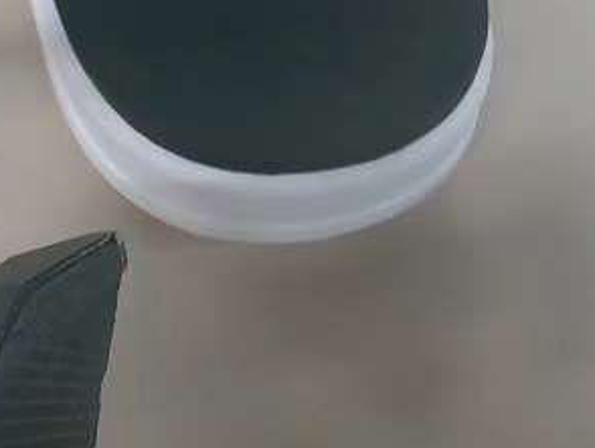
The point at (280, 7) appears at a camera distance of fourteen centimetres.
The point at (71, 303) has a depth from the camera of eight centimetres.
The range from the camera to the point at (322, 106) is thirteen centimetres.
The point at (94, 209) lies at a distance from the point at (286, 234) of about four centimetres.
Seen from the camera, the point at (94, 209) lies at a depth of fifteen centimetres.
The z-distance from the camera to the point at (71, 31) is thirteen centimetres.
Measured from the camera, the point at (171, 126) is twelve centimetres away.
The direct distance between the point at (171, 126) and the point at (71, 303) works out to five centimetres.
